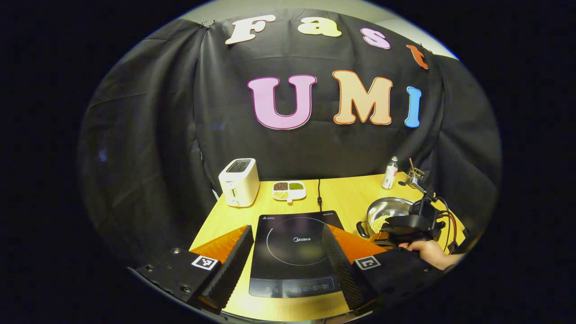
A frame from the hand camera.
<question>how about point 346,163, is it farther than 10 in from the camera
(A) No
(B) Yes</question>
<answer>(B)</answer>
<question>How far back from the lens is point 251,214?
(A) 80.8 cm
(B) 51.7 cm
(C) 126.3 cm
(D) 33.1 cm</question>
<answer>(B)</answer>
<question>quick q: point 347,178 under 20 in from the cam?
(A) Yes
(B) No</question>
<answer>(B)</answer>
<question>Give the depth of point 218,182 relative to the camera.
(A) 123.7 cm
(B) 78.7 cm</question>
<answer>(B)</answer>
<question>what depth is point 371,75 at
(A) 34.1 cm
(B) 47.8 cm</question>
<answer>(B)</answer>
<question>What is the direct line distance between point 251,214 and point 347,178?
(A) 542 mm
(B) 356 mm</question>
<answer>(A)</answer>
